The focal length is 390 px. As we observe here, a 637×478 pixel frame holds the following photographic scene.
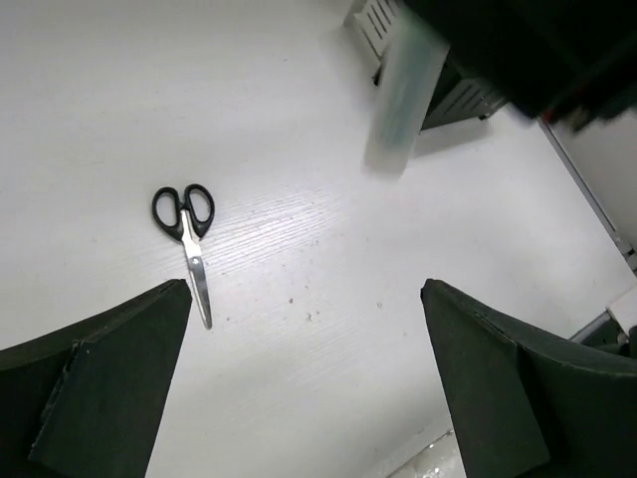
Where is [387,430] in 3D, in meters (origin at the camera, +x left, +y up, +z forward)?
(-0.071, -0.199, 0.415)

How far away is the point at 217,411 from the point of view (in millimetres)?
367

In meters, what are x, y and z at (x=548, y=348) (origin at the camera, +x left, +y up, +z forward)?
(-0.048, -0.022, 0.081)

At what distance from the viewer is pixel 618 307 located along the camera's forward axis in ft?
1.965

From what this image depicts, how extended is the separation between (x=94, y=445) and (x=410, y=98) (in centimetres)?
16.3

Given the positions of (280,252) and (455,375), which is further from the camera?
(280,252)

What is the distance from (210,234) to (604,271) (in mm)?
613

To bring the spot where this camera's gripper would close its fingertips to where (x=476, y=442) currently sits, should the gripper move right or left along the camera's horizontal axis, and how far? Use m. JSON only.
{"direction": "right", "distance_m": 0.047}

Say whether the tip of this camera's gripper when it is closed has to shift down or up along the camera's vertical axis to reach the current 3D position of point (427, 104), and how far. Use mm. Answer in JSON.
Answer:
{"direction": "up", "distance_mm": 79}

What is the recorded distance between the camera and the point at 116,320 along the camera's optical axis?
0.330 feet

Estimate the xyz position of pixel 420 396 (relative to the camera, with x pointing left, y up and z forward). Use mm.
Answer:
(-113, -173, 441)

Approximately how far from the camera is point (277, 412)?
0.384 metres

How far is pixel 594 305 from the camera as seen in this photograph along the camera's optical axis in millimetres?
587

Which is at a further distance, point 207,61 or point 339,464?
point 207,61

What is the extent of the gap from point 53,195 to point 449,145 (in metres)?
0.522

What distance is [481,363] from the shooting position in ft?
0.324

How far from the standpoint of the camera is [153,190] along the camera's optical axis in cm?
41.9

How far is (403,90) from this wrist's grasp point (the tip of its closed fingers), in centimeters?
9.4

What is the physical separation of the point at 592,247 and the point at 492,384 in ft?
2.212

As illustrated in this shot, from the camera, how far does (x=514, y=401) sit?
0.082 m

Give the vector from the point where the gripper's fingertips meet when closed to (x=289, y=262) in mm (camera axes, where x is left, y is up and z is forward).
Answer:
(31, -4, 294)

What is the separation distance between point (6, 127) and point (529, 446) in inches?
19.80

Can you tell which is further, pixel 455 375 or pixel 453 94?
pixel 453 94

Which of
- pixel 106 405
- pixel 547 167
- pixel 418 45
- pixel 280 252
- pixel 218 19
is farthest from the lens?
pixel 547 167

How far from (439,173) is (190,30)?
395 millimetres

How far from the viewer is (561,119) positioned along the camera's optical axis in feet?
0.485

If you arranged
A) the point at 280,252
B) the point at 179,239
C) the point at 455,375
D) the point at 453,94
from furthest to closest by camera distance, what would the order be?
the point at 453,94
the point at 280,252
the point at 179,239
the point at 455,375
